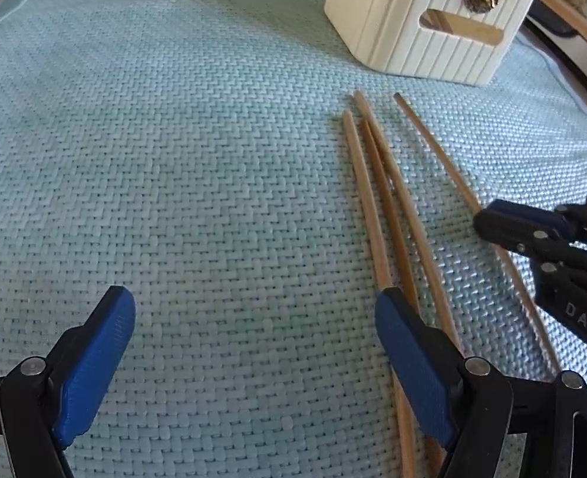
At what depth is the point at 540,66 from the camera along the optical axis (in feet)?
1.305

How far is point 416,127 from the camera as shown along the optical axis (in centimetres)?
23.8

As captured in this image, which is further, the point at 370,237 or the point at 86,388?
the point at 370,237

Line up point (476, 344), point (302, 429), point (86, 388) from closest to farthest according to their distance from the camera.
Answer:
point (86, 388)
point (302, 429)
point (476, 344)

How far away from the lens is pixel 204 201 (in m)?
0.175

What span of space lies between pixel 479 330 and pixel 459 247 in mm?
49

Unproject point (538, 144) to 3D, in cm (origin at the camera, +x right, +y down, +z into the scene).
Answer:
(23.5, -7.9, 27.9)

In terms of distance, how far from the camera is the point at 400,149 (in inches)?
8.82

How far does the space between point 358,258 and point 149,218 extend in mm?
103

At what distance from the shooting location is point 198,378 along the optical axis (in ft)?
0.435

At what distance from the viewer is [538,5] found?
464mm

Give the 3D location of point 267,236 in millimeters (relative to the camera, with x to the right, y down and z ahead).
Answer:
(-12, -1, 172)

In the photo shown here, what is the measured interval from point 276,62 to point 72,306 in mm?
214

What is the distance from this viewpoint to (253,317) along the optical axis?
0.151 meters

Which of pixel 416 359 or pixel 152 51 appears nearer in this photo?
pixel 416 359

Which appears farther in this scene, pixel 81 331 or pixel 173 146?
pixel 173 146

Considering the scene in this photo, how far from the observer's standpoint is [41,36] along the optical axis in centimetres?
22.0

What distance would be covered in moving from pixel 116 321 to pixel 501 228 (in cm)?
17.5

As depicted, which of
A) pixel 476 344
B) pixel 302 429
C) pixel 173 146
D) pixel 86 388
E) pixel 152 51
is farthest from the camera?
pixel 152 51

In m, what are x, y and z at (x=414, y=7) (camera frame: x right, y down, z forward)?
(0.094, -0.163, 0.216)

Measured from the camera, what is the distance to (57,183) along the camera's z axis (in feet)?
0.526

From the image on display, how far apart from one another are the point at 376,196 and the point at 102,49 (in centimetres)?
22.8

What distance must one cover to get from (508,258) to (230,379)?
0.551ft
